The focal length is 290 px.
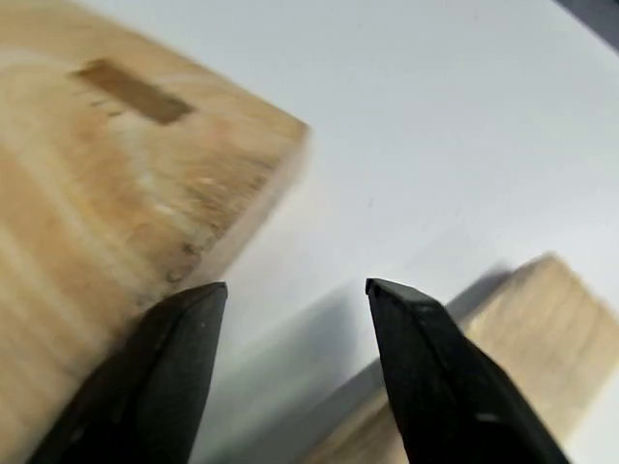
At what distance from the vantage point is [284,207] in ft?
0.432

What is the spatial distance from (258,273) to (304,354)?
0.036 meters

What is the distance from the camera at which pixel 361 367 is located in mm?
108

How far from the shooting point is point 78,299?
84mm

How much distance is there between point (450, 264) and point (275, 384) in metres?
0.091

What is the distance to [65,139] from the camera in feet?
0.343

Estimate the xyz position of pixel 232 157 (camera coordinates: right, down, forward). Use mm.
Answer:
(-28, -36, 110)

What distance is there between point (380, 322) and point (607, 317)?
0.096m

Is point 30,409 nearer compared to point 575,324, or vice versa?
point 30,409

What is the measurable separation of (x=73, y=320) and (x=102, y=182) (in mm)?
47

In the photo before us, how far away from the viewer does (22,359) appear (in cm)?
7.7

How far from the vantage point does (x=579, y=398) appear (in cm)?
10.0

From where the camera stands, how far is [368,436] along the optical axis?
8.6cm

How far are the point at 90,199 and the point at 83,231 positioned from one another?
12mm

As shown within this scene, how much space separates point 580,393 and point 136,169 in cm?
17.4

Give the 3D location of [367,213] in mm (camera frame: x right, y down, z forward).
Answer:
(28, -19, 137)

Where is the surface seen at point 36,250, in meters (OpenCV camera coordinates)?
(-0.081, -0.001, 0.088)

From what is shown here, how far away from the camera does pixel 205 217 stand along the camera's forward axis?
0.099m

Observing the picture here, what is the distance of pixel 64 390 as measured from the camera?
7.6 cm

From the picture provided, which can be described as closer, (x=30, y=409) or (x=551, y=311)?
(x=30, y=409)

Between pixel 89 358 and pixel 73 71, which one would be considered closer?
pixel 89 358
